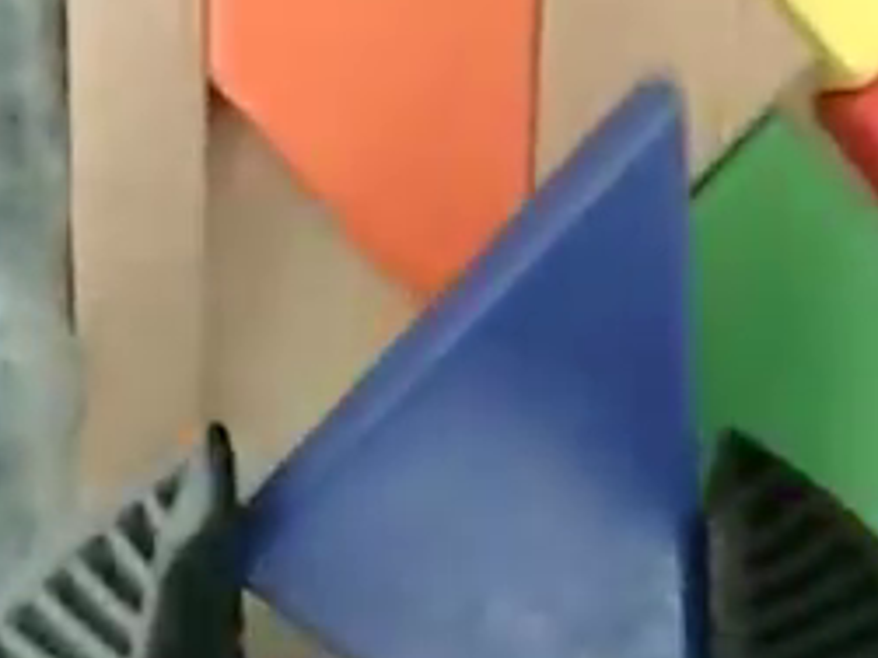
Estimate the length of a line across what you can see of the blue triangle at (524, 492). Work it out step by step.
True span ~ 3.3 cm
Edge pixels: (256, 495), (697, 491)
Span in the image = sqrt((697 - 256)**2 + (495 - 491)**2) = 441 px
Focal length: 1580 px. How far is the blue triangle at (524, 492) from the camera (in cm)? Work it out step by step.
Depth = focal length * true span / span in the image = 1580 * 3.3 / 441 = 11.8 cm
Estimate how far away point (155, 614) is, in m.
0.103
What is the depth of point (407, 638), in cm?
11.8
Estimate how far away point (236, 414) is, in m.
0.126
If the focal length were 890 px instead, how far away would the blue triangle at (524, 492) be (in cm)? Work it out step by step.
Depth = focal length * true span / span in the image = 890 * 3.3 / 441 = 6.7 cm
